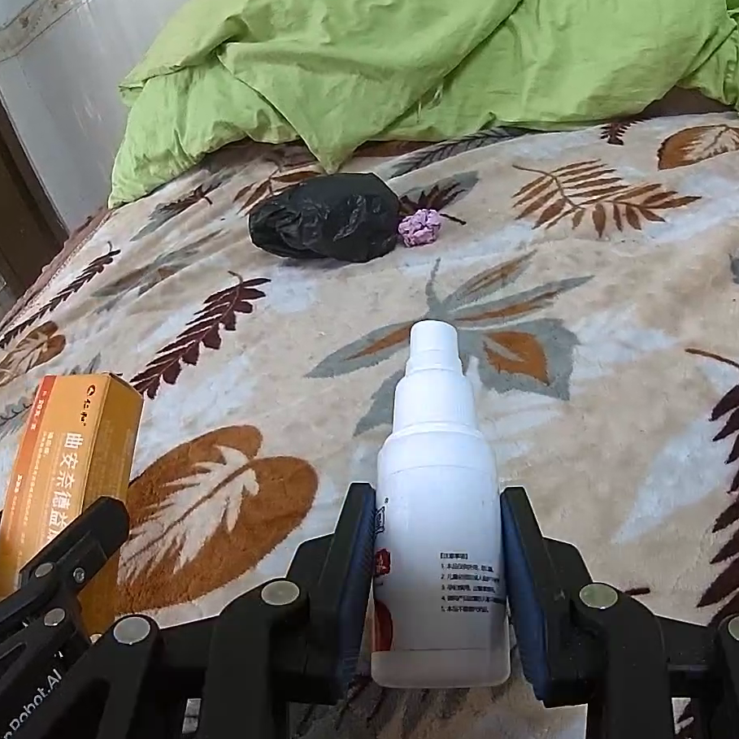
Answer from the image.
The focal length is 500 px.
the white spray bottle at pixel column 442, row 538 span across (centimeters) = 2.8
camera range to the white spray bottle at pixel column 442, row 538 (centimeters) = 10.3
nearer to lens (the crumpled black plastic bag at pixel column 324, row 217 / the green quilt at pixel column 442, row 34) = crumpled black plastic bag
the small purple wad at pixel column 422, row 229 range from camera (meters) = 0.375
